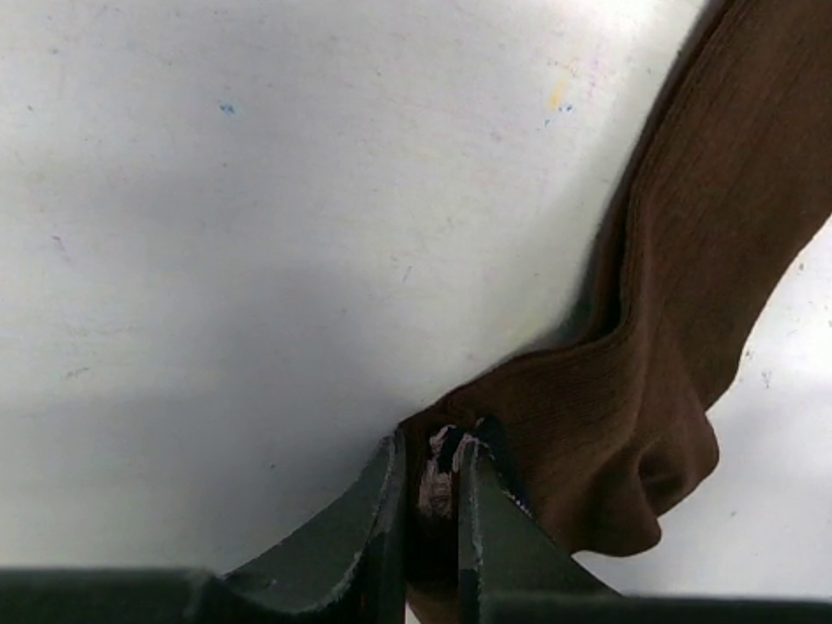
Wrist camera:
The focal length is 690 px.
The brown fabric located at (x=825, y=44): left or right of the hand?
right

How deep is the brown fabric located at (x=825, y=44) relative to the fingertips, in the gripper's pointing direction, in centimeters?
approximately 8.9 cm

